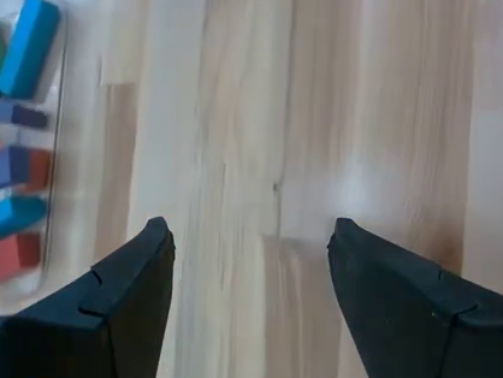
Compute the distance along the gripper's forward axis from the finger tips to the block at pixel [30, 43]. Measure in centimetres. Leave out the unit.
20.5
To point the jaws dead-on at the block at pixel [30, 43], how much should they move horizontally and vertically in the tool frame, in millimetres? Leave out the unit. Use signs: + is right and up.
(-147, 47)
